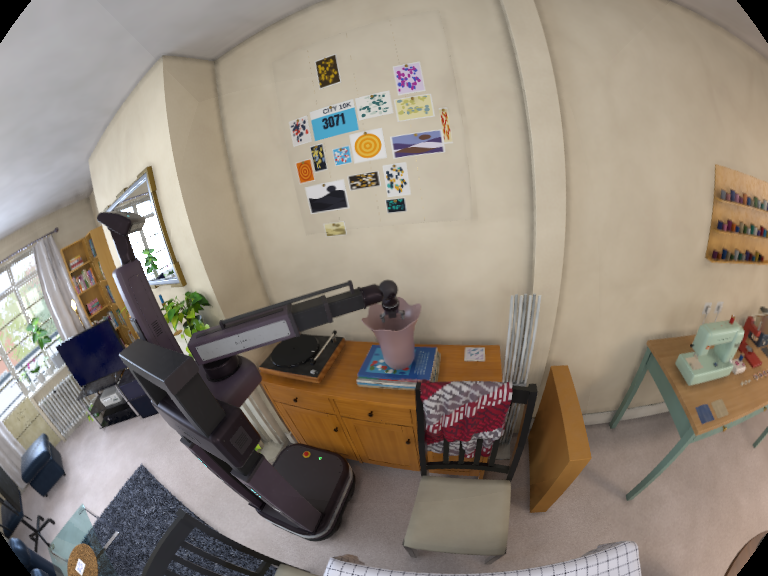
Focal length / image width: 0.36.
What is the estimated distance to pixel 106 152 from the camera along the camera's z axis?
1.061 m

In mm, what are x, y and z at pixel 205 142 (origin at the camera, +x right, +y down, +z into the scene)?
(-938, -765, 1087)

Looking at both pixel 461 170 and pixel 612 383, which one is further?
pixel 612 383

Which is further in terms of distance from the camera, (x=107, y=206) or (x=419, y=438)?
(x=107, y=206)

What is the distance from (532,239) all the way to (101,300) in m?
4.722

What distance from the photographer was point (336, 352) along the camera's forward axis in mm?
1420

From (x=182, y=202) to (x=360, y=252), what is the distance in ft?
3.052

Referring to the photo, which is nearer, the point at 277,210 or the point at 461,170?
the point at 461,170

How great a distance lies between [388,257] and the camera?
127.8 cm

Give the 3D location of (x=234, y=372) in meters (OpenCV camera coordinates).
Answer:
(-0.536, 0.303, 0.852)

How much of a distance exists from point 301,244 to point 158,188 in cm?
88.5

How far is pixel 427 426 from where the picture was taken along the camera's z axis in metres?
0.917

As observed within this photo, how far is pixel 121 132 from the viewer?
94.4 centimetres

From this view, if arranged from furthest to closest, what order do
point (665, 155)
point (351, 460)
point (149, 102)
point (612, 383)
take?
point (351, 460), point (612, 383), point (149, 102), point (665, 155)

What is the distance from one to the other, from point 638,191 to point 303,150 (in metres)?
1.540

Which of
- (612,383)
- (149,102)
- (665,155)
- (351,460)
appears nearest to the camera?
(665,155)

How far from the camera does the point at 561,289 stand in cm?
109.2

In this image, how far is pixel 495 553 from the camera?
2.034ft

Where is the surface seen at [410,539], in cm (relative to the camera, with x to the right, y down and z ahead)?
(10.4, 98.6, 75.2)

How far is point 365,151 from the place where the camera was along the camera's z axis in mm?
1069

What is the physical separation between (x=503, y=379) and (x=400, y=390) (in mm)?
534

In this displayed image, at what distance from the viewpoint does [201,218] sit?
113.4cm

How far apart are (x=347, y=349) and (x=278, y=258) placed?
0.645 meters
